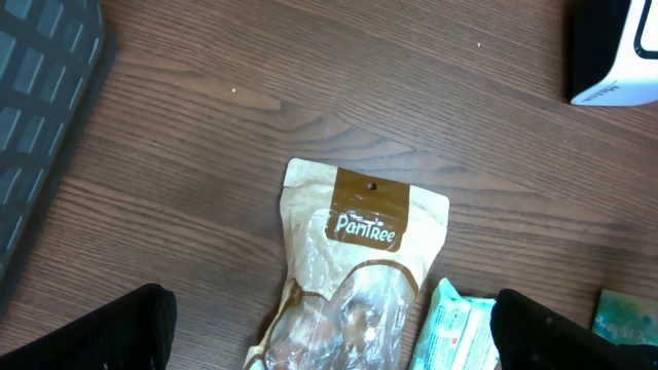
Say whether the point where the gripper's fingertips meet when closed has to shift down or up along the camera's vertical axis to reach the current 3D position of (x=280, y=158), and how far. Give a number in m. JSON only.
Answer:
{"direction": "up", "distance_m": 0.058}

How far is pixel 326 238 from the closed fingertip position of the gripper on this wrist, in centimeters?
18.1

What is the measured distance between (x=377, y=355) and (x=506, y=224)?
6.83 inches

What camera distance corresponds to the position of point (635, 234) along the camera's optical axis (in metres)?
0.34

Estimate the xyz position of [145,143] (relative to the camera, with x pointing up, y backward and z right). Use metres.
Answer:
(0.037, -0.292, -0.162)

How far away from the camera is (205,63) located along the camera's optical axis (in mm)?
299

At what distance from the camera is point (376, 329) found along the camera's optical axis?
0.907ft

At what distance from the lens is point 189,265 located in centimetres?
29.2

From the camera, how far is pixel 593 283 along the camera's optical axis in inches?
13.00

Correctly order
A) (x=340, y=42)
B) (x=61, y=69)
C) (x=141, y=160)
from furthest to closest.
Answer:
(x=340, y=42) → (x=141, y=160) → (x=61, y=69)

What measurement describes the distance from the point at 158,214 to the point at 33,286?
0.12m

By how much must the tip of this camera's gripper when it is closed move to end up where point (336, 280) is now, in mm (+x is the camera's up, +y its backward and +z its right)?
(-44, -181, 6)

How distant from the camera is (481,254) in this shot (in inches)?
12.57

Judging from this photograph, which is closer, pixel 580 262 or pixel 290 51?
pixel 290 51

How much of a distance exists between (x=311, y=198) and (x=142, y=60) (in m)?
0.19

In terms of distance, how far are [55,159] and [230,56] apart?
0.535ft

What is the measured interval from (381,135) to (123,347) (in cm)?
26.9

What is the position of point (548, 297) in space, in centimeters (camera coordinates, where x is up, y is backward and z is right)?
(-11.0, -32.5, 21.4)

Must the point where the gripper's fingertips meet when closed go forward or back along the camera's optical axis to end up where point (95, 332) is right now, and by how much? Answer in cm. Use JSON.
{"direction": "back", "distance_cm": 2.8}

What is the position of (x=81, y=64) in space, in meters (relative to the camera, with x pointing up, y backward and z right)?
(0.088, -0.238, -0.179)

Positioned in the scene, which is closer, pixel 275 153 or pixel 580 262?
pixel 275 153

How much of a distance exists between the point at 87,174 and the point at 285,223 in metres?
0.18

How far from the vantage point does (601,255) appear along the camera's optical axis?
0.33 metres

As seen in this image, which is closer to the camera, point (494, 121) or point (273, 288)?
point (273, 288)

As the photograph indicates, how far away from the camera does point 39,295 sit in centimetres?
27.9

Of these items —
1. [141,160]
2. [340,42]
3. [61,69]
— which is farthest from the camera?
[340,42]

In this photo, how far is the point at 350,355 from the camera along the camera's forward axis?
273 millimetres
